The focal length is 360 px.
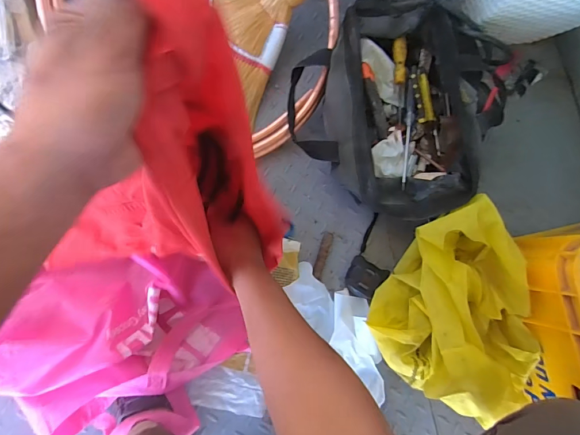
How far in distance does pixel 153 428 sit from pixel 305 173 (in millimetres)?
471

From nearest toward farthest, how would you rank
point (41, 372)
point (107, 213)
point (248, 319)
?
point (107, 213), point (248, 319), point (41, 372)

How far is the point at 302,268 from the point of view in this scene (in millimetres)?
655

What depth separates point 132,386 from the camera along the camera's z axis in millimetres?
531

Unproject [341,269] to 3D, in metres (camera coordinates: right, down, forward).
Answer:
(0.097, 0.096, 0.674)

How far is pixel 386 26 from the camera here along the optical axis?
61.3 centimetres

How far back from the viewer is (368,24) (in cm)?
60.4

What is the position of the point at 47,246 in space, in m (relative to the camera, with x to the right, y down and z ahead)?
(-0.149, 0.018, 0.227)

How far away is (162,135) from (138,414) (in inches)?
18.28

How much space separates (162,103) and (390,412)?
0.64m

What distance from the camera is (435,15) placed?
60.3cm

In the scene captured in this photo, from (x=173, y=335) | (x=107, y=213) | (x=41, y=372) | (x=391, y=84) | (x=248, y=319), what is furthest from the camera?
(x=391, y=84)

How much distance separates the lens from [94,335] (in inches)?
20.46

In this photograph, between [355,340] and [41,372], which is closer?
[41,372]

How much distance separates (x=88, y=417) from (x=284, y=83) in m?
0.67

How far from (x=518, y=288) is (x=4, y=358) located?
2.355ft

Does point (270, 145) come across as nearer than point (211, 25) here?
No

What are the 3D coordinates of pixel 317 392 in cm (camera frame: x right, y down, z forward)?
(2.5, 16.4, 33.9)

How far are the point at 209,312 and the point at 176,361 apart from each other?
87mm

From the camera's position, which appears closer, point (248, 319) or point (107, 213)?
point (107, 213)

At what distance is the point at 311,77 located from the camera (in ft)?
2.33

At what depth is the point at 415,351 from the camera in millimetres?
604

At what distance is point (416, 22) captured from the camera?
616 millimetres
